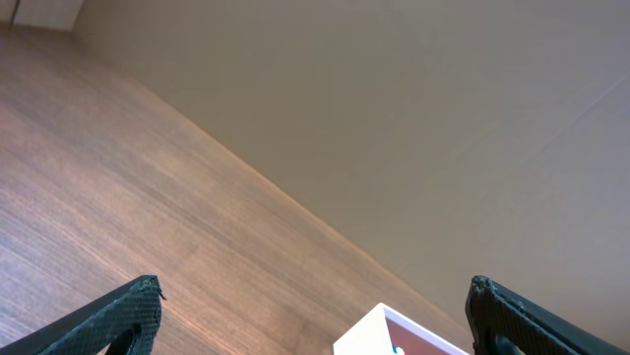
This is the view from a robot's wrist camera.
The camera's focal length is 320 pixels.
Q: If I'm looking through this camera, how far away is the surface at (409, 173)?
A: 611 mm
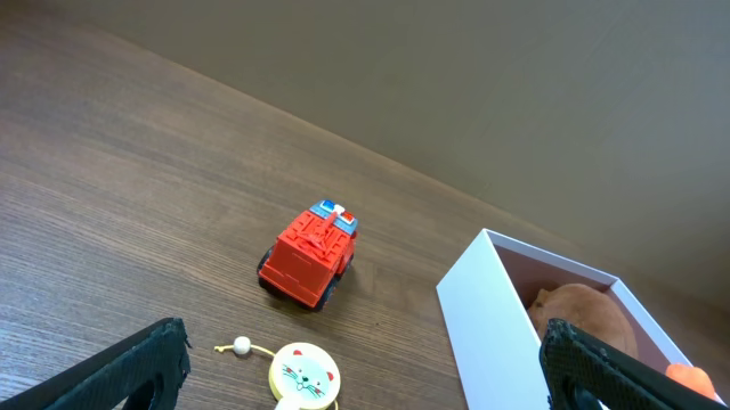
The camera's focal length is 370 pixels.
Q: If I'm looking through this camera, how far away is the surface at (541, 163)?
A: 622 mm
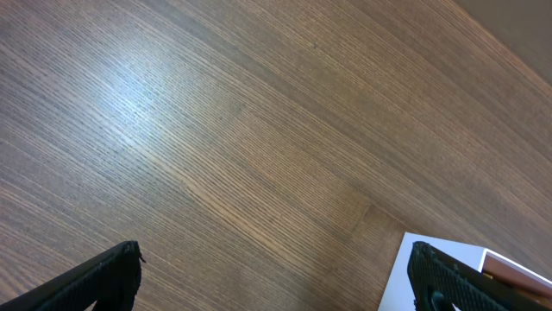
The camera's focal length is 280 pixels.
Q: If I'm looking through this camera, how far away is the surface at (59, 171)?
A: 235 mm
